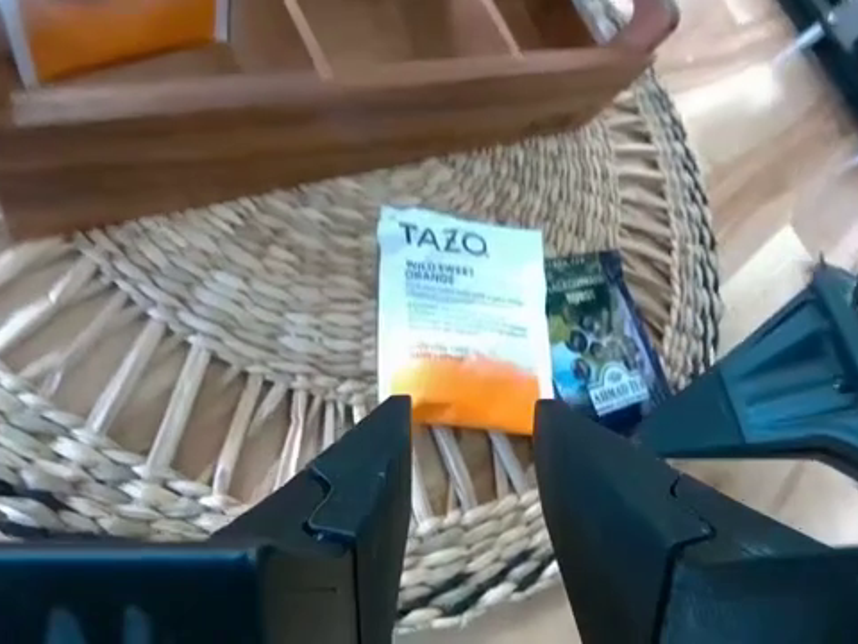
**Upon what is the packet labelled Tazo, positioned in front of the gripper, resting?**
The packet labelled Tazo is resting on a woven mat.

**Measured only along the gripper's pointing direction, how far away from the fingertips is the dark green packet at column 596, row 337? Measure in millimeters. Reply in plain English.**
I'd say 120 mm.

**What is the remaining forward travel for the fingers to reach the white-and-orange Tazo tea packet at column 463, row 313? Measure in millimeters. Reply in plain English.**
Close to 97 mm.

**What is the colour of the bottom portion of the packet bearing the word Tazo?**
Bright orange

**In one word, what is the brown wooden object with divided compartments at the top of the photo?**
Tray

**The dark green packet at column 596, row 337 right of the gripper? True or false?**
true

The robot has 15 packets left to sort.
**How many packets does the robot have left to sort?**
The robot has 15 packets left to sort.

